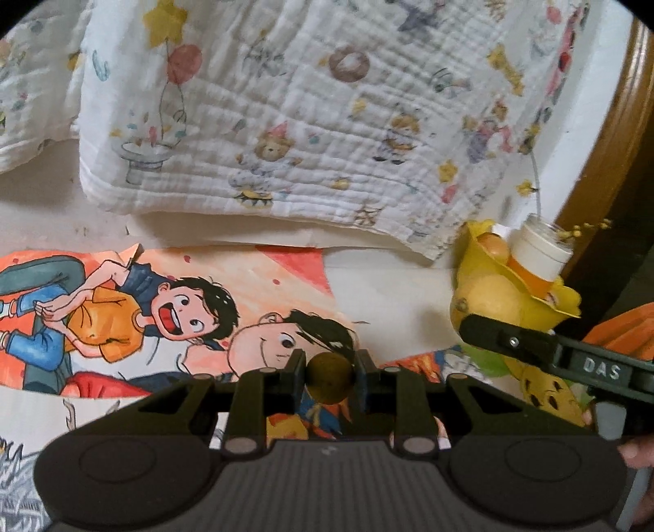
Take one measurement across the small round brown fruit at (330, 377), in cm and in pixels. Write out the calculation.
Real span ≈ 2.6 cm
Opposite edges: (330, 352), (330, 405)
Span in pixels = 405 - 352 = 53 px
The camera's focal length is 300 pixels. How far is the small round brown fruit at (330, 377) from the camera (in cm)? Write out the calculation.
Distance from the camera = focal length * real span / span in pixels = 300 * 2.6 / 53 = 14.7 cm
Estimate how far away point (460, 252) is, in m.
0.446
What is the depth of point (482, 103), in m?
0.250
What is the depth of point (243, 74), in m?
0.162
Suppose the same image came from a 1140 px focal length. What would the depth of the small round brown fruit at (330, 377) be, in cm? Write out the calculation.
Distance from the camera = focal length * real span / span in pixels = 1140 * 2.6 / 53 = 55.9 cm
